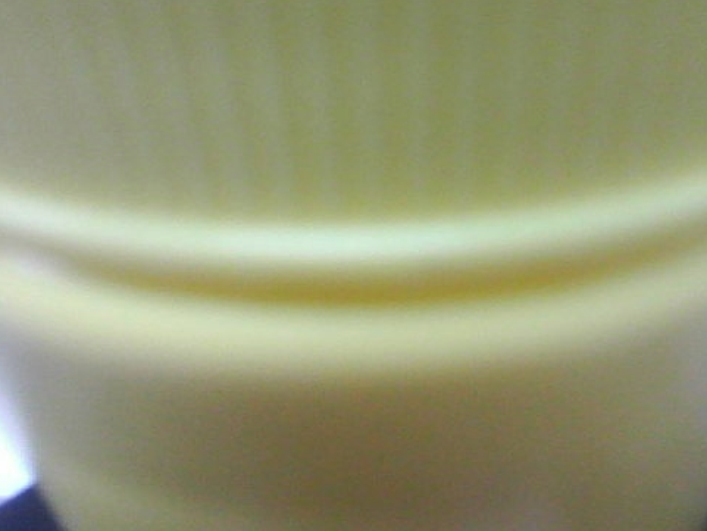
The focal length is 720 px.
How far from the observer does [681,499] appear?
0.311 feet

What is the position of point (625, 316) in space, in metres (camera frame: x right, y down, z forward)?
(0.053, 0.010, 0.140)

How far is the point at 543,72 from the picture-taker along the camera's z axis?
0.16 metres

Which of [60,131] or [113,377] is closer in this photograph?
[113,377]

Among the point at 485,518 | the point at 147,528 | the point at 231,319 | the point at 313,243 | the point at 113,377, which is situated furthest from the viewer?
the point at 313,243

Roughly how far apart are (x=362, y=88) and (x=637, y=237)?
0.230ft

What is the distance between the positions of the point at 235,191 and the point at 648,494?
0.12m

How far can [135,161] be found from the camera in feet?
0.55

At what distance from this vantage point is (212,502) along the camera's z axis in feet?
0.26

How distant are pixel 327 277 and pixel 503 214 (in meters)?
0.05

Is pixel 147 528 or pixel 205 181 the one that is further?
pixel 205 181

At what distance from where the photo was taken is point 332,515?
0.08 meters

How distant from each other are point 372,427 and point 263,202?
0.282 ft

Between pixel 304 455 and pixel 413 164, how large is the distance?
0.312ft

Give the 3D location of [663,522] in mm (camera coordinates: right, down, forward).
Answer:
(31, 26, 74)

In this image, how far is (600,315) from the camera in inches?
5.43

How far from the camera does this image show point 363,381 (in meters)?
0.11

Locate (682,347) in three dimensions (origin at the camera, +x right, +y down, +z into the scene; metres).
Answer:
(0.089, 0.022, 0.196)

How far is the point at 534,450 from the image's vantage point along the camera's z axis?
8.6 cm

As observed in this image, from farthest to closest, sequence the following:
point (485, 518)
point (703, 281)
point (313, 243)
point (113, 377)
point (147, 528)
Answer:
point (703, 281)
point (313, 243)
point (113, 377)
point (485, 518)
point (147, 528)

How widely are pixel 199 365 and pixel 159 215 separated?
0.06 m

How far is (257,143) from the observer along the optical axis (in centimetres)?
16.8
